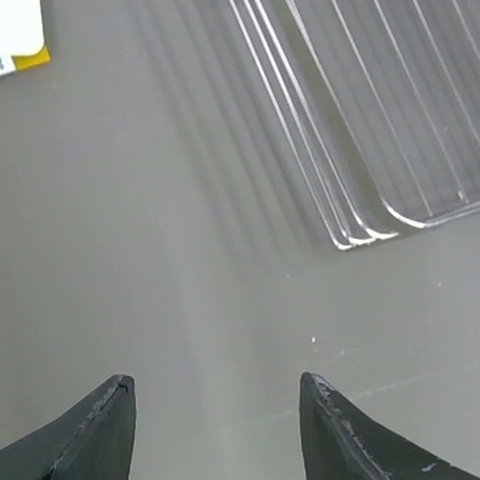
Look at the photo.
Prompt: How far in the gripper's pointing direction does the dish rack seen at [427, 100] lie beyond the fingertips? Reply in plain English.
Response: The fingertips would draw level with the dish rack seen at [427, 100] after a forward move of 30.2 centimeters.

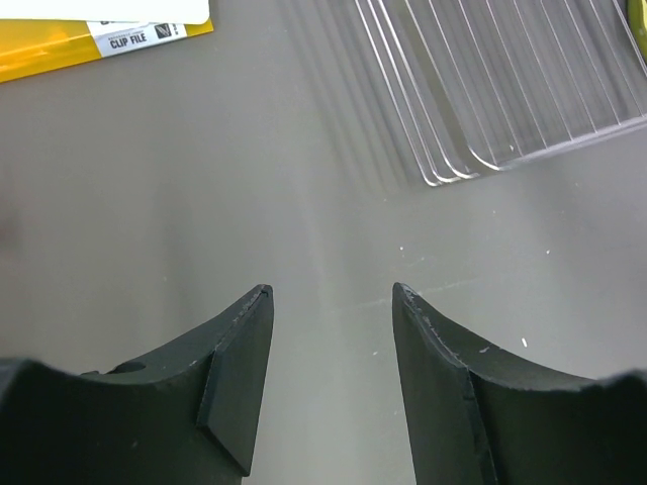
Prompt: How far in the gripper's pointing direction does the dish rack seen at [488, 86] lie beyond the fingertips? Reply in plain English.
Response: The fingertips would draw level with the dish rack seen at [488, 86] after a forward move of 28.7 centimeters.

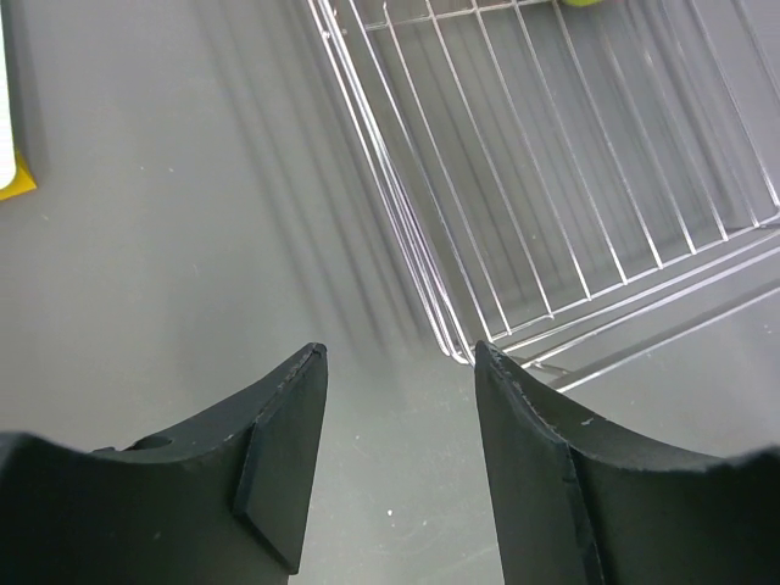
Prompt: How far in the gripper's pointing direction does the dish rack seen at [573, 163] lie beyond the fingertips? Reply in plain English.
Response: The fingertips would draw level with the dish rack seen at [573, 163] after a forward move of 19.7 centimeters.

